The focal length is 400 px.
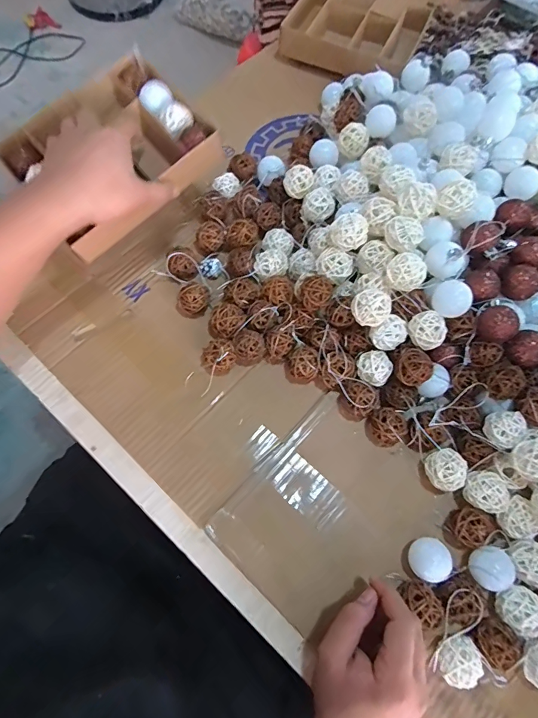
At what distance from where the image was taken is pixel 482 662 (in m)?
0.35

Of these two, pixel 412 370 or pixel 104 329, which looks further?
pixel 104 329

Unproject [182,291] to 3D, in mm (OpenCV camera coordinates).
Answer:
(-102, -79, 472)

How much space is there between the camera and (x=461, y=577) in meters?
0.38

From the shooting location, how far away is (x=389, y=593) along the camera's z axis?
1.121ft

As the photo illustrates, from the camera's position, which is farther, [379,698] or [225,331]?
[225,331]

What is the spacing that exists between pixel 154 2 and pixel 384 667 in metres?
2.44

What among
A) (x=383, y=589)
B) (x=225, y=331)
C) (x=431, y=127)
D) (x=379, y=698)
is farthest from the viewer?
(x=431, y=127)

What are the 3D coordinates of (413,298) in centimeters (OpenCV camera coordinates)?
(15.7, -6.5, 43.2)

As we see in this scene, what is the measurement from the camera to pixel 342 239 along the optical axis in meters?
0.45

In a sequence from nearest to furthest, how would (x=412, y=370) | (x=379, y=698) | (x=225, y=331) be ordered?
(x=379, y=698)
(x=412, y=370)
(x=225, y=331)

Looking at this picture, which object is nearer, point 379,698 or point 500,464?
point 379,698

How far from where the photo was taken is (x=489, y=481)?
401mm

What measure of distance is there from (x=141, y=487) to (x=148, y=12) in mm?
2261

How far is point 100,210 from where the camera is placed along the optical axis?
0.38 meters

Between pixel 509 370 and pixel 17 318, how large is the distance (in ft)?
1.82

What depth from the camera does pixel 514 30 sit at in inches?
26.49

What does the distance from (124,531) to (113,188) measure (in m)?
0.38

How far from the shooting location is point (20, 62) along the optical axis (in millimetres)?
1690

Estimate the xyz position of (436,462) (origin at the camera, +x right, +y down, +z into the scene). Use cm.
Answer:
(17.2, 10.6, 41.0)

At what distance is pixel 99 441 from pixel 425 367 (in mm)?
357

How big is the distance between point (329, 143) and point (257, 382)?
1.105 ft

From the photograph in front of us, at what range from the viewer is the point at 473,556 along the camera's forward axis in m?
0.39
